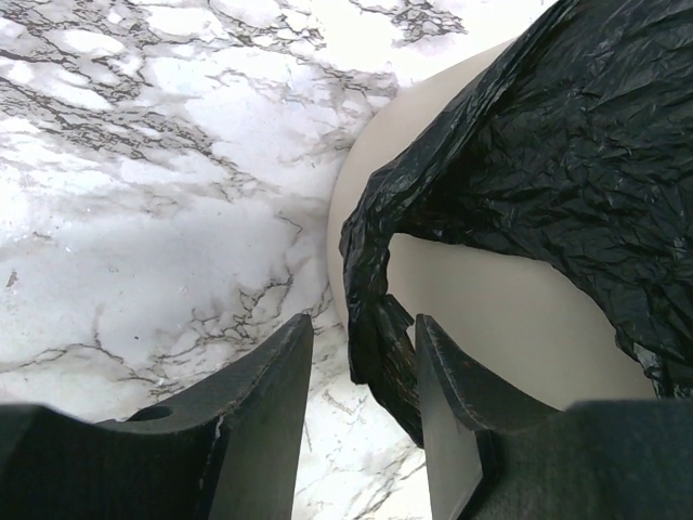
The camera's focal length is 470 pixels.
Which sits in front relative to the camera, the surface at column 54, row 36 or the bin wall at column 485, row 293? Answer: The bin wall at column 485, row 293
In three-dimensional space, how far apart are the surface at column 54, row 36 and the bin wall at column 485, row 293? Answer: Approx. 19.5 cm
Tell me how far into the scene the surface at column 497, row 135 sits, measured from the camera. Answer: Approx. 14.9 cm
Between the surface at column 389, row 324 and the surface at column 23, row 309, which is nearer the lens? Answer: The surface at column 389, row 324
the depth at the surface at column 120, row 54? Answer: Approx. 20.9 cm
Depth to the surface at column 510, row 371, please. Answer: Approx. 14.8 cm
